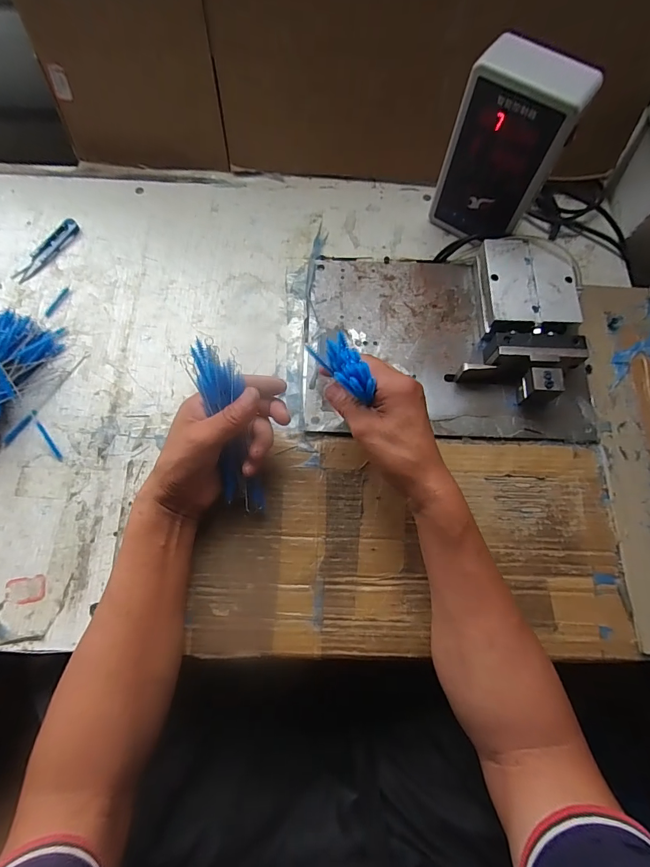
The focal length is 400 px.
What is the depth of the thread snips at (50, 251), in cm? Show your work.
Edge pixels: (76, 222), (17, 282)
True size ≈ 10.5 cm
Size in the image = √((76 − 17)² + (282 − 222)²) = 84 px
Distance from the camera = focal length × true size / size in the image = 400 × 10.5 / 84 = 50.0 cm
